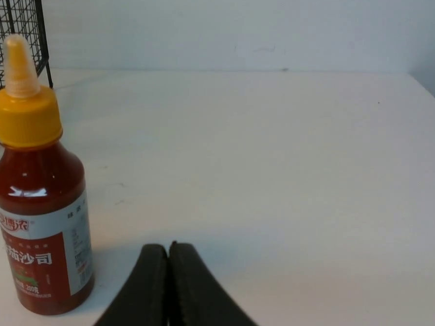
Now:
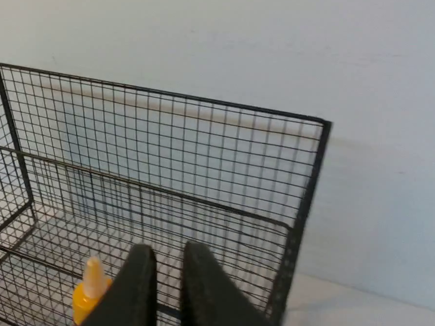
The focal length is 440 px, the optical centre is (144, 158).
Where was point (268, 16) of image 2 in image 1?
out of view
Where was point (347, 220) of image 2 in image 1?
out of view
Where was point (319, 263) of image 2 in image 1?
[82, 54]
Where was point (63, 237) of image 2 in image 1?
out of view
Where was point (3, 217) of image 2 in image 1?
out of view
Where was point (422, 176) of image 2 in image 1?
out of view
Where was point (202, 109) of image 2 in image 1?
out of view
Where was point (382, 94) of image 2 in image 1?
out of view
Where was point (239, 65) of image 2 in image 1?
out of view
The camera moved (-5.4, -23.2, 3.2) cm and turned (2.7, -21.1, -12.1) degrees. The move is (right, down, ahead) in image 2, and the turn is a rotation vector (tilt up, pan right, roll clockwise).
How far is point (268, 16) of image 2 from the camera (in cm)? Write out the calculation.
In image 1: out of view, so can't triangulate
Depth ≈ 39.7 cm
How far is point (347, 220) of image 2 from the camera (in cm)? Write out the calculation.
In image 1: out of view, so can't triangulate
Depth ≈ 49.1 cm
